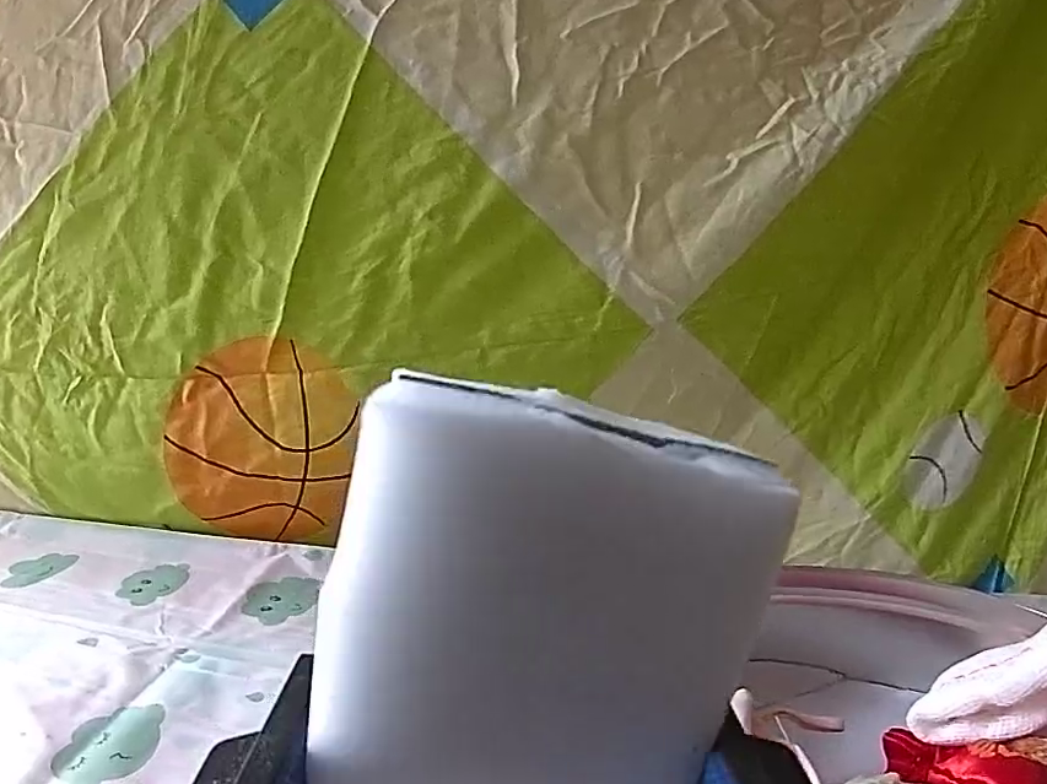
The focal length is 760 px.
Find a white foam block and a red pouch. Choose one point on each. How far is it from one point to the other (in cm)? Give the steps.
White foam block: pixel (546, 588), depth ≈ 8.7 cm
Red pouch: pixel (1043, 782), depth ≈ 16.3 cm
Difference across the image ≈ 16.9 cm
Depth difference = 16.3 − 8.7 = 7.6 cm
Total distance = √(difference across the image² + depth difference²) = √(16.9² + 7.6²) = 18.5 cm
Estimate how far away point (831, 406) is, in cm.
46.3
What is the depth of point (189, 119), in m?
0.42
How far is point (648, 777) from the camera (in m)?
0.09
